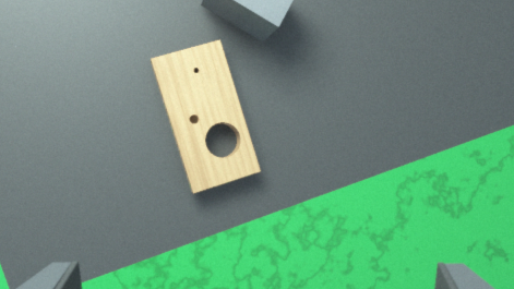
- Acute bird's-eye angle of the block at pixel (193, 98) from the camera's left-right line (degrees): 73
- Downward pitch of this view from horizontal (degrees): 79
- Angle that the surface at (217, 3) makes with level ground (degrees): 90
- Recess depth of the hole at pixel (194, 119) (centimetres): 1.1
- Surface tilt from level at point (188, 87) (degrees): 0
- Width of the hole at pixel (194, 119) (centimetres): 0.8
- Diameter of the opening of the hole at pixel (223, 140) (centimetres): 3.1
